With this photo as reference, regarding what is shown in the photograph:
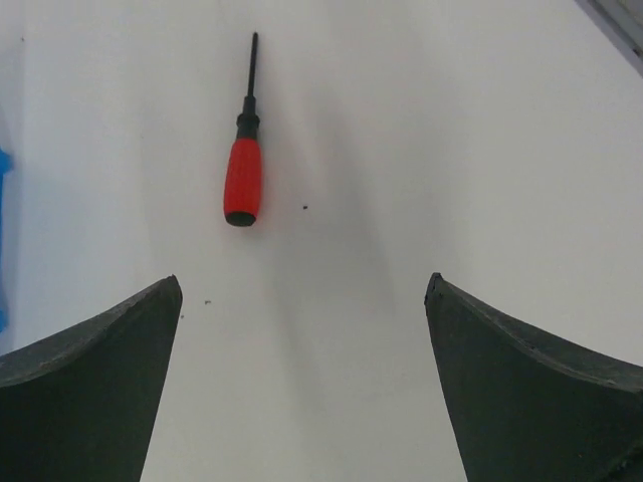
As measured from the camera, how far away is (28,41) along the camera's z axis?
0.402 metres

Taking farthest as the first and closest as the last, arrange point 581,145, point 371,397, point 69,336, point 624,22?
point 624,22
point 581,145
point 371,397
point 69,336

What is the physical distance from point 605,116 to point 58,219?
36.4cm

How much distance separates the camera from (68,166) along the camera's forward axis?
1.076ft

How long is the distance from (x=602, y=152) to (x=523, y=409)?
0.692 feet

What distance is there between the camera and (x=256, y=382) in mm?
236

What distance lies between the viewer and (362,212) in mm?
260

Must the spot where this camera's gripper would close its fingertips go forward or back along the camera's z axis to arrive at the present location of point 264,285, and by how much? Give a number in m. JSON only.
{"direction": "forward", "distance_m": 0.107}

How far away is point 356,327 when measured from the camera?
23.6cm

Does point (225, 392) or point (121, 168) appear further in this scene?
point (121, 168)

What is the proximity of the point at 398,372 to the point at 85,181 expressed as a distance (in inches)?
10.30

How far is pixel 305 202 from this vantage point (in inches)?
10.65

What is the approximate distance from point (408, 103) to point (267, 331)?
168 mm

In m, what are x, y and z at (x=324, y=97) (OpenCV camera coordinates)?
(0.001, -0.098, 0.297)

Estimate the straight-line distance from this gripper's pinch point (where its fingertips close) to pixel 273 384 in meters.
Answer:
0.106

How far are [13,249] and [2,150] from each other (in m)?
0.102

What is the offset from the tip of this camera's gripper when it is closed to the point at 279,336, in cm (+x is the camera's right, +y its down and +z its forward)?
(-1.7, 3.7, 9.4)

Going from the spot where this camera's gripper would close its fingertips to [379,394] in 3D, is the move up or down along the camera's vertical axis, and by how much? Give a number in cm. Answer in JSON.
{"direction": "down", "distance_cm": 6.1}

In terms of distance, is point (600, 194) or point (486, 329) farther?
point (600, 194)

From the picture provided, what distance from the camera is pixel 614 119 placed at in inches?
9.73

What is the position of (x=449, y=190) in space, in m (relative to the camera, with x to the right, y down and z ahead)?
(0.074, -0.029, 0.253)

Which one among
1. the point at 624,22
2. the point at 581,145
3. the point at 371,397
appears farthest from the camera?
the point at 624,22

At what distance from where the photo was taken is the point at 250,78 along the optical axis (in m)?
0.314

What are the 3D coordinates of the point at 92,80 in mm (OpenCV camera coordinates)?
(-194, -136, 358)

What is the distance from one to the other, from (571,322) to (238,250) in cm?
18.5

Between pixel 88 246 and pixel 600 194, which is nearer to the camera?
pixel 600 194

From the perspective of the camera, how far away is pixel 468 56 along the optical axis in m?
0.284
